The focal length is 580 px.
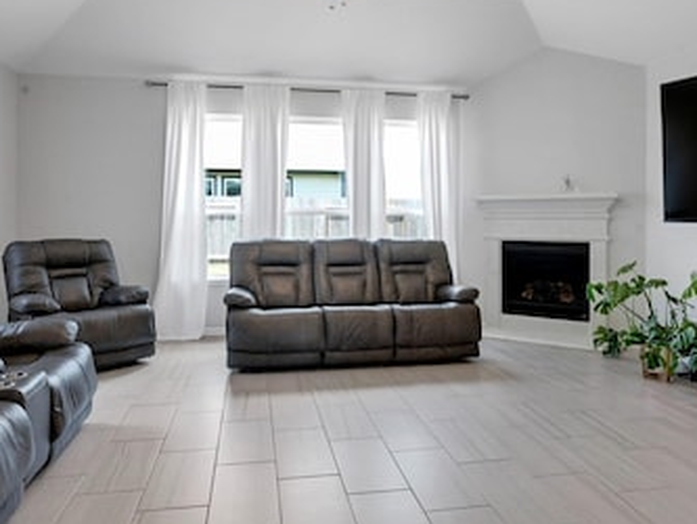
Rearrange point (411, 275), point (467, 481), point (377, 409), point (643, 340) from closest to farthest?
point (467, 481) < point (377, 409) < point (643, 340) < point (411, 275)

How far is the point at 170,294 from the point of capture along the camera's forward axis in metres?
5.80

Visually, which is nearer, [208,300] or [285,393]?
[285,393]

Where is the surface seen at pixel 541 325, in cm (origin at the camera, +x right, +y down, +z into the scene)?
(190, 61, 581)

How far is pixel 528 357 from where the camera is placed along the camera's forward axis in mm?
5103

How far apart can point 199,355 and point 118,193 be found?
6.36ft

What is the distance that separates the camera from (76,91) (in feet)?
18.8

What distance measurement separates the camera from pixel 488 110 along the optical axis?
6.16 metres

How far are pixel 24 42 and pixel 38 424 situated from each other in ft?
12.3

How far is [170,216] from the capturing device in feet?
18.9

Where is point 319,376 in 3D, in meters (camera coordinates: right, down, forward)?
(-0.22, 0.86, 4.53)

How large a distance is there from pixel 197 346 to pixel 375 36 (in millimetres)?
3344

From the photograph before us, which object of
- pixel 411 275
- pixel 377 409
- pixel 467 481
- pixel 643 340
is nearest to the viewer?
pixel 467 481

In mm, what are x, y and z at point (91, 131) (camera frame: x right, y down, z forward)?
(-2585, -1325, 5766)

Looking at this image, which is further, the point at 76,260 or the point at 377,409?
the point at 76,260

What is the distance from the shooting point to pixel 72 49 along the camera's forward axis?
5.27 m

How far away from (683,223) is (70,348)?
434 centimetres

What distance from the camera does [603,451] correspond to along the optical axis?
3.07 meters

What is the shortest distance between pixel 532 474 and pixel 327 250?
2951 millimetres

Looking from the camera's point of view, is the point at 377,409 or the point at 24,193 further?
the point at 24,193

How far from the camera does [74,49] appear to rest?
5.27m

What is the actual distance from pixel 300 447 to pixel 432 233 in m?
3.47

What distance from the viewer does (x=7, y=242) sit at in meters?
5.53
